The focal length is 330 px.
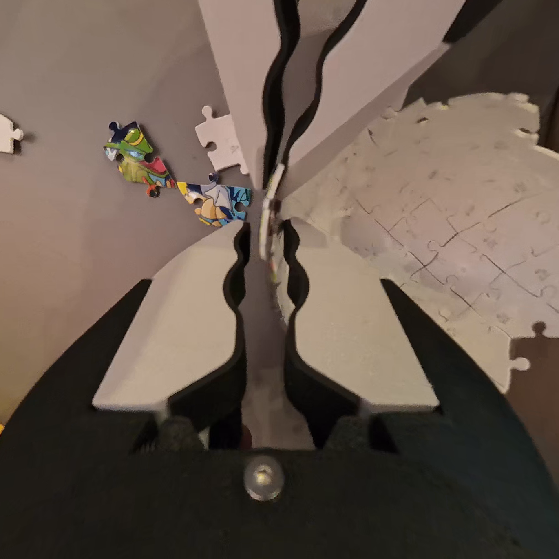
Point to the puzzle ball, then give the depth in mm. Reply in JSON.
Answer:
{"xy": [468, 217], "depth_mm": 153}

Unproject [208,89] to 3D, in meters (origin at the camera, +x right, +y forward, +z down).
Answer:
(-0.039, 0.171, -0.106)

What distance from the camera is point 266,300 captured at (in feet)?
0.630

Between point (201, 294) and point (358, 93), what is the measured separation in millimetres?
65

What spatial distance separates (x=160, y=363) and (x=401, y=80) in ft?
0.276

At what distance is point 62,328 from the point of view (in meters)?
0.184

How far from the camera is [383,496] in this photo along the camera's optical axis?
51 mm

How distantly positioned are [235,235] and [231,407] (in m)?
0.056

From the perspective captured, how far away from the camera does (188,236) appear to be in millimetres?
182

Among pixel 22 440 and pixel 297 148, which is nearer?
pixel 22 440

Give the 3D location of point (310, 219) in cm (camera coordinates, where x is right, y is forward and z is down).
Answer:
(1.5, 15.6, -3.0)

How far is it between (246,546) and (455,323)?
147mm

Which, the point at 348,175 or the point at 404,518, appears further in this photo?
the point at 348,175

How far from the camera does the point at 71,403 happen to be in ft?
0.209

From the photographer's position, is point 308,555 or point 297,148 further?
point 297,148

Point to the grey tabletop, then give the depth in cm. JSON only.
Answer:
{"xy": [65, 48], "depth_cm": 16.1}

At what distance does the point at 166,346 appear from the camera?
75 millimetres

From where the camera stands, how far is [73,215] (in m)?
0.175

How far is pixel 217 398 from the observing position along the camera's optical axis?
0.073 m
